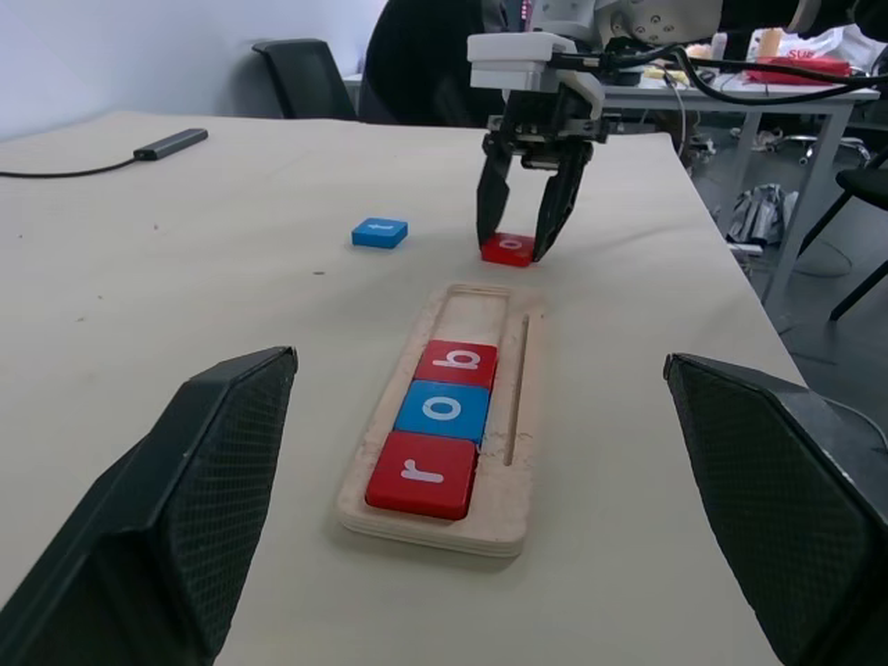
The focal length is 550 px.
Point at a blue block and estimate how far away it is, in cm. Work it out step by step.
Location: (446, 410)
Opposite edges: (404, 402), (485, 417)
Span in the image = √((485 - 404)² + (417 - 402)²) = 82 px
Physical span ≈ 3.5 cm
Depth = focal length · physical span / span in the image = 550 · 3.5 / 82 = 23.5 cm
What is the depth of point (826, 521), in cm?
6.2
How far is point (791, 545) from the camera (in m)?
0.07
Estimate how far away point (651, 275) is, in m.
0.37
